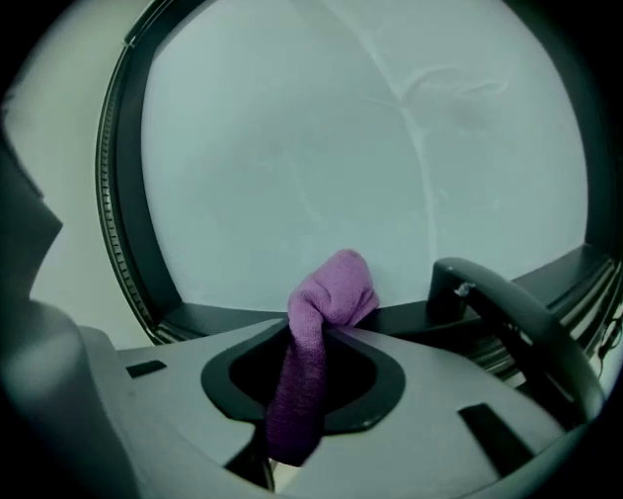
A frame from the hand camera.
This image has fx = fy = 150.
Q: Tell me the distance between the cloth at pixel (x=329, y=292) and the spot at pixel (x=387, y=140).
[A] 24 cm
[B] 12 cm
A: [B] 12 cm
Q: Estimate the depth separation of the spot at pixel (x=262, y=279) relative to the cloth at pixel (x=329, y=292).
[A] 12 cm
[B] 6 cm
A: [B] 6 cm
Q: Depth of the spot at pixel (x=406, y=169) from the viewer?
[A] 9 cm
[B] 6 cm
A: [A] 9 cm
